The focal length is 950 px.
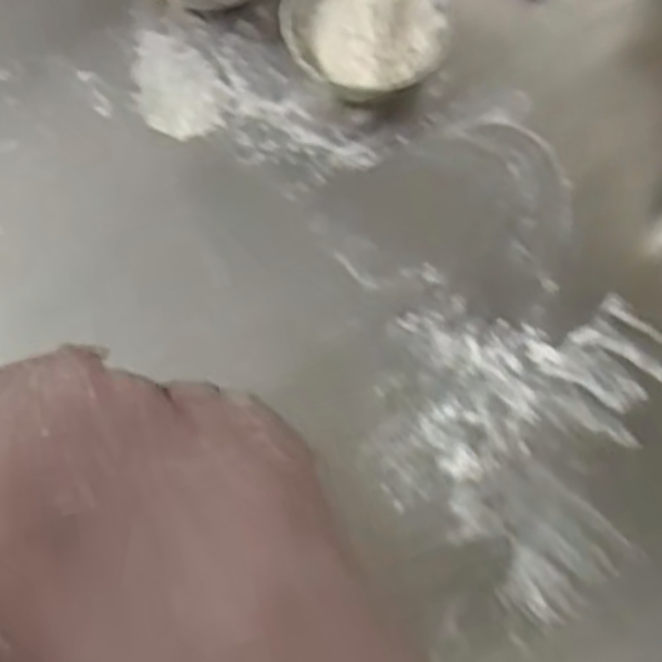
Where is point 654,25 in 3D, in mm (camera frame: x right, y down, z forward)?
(232, -220, 686)

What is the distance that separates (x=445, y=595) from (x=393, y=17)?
1.186ft

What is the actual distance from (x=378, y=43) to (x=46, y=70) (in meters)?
0.244

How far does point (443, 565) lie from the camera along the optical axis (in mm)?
564

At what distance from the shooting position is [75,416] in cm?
43.1

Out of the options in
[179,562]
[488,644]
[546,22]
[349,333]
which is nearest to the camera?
[179,562]

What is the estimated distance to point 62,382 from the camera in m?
0.442

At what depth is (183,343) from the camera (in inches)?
23.88

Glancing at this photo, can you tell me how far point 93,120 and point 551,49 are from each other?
13.88 inches

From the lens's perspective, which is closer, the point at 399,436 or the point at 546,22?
the point at 399,436

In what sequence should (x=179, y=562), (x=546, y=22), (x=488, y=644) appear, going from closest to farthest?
1. (x=179, y=562)
2. (x=488, y=644)
3. (x=546, y=22)

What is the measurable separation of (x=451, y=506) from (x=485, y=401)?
2.63 inches

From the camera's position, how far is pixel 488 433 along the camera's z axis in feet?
1.937

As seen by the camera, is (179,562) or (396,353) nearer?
(179,562)

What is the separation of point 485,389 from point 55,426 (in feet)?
0.909

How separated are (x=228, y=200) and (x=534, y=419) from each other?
0.782 ft

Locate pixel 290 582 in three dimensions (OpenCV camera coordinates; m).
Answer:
(-0.020, 0.118, 0.471)

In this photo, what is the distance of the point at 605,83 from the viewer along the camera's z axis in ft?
2.430

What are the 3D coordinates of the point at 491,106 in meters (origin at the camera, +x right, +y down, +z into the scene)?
(0.111, -0.156, 0.659)

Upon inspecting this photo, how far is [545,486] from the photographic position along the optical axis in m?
0.575

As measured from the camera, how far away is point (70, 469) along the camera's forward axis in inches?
16.63

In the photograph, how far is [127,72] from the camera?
666mm
